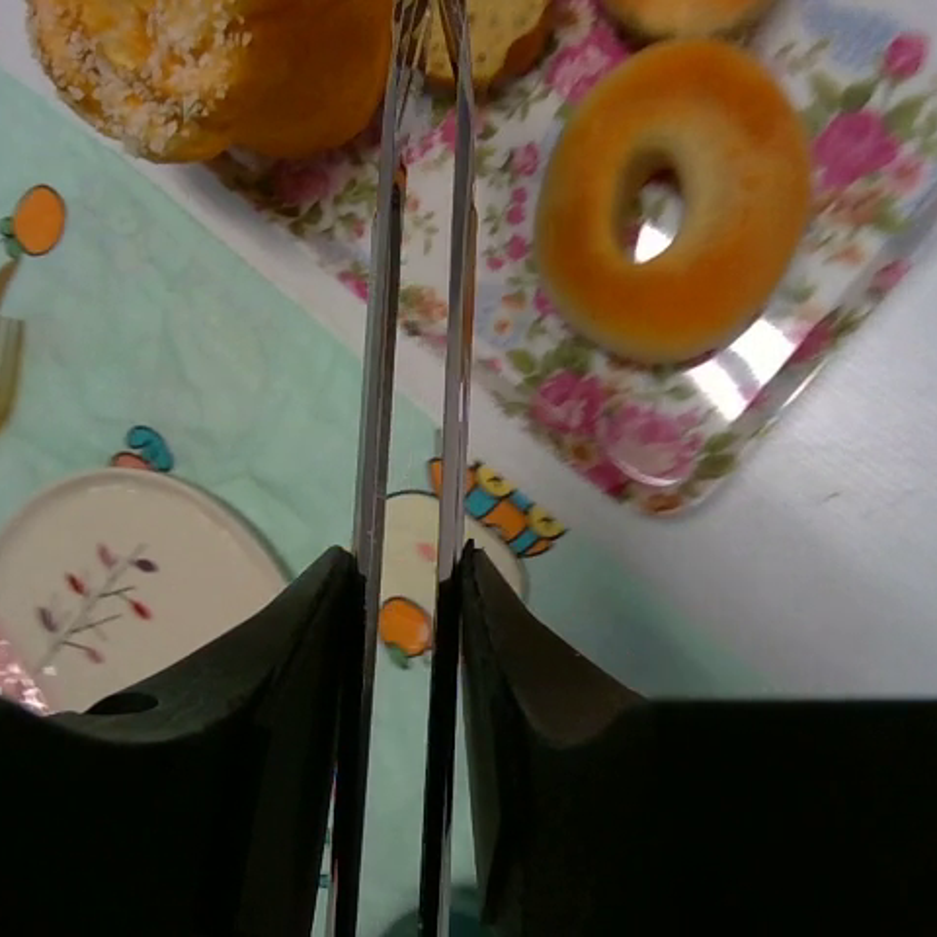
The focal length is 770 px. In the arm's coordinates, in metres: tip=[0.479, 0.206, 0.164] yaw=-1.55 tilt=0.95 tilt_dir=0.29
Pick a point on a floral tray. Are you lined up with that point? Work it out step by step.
Floral tray: at (918, 92)
Spot straight below the gripper: (559, 530)
Offset right in the image ~ 0.116 m
Offset up in the image ~ 0.140 m
Image right, in the arm's axes = (cos(yaw), sin(yaw)) = (cos(-1.55), sin(-1.55)) = (0.021, -1.000)
Image up, in the arm's axes = (-sin(yaw), cos(yaw)) = (1.000, 0.021)
Move = offset right * image right + offset up * image up = 0.116 * (0.021, -1.000) + 0.140 * (1.000, 0.021) = (0.142, -0.113) m
Target = tip + move = (0.479, 0.206) + (0.142, -0.113) = (0.621, 0.093) m
Distance to move = sqrt(0.142**2 + (-0.113)**2) = 0.181 m
Lined up (within 0.02 m)? 0.181 >= 0.02, so no
